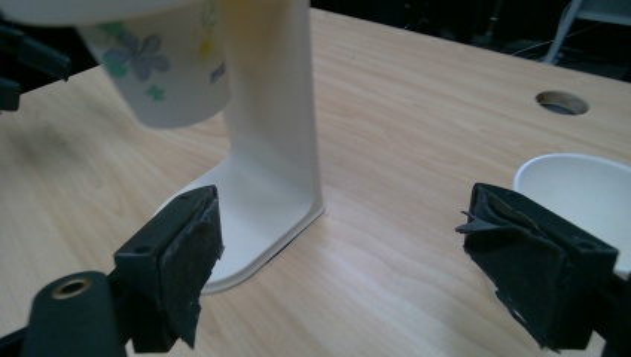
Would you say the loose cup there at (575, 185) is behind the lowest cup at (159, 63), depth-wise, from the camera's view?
Yes
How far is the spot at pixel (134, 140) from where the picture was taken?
34.1 cm
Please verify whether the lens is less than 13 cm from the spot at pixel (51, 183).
No
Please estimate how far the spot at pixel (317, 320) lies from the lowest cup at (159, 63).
16.5 cm
